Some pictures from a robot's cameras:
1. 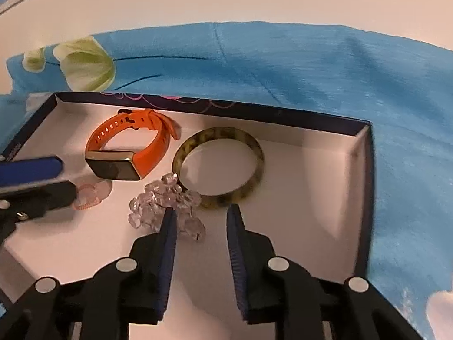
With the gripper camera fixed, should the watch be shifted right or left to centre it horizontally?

Right

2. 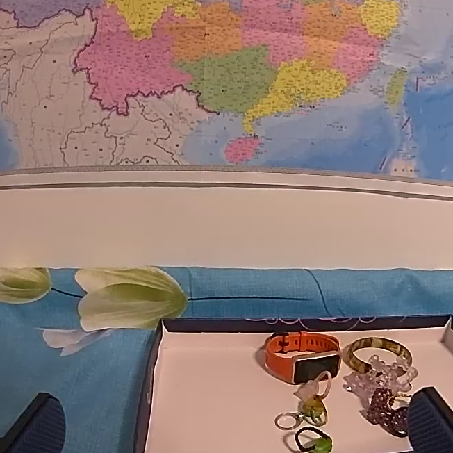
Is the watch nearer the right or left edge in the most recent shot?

Right

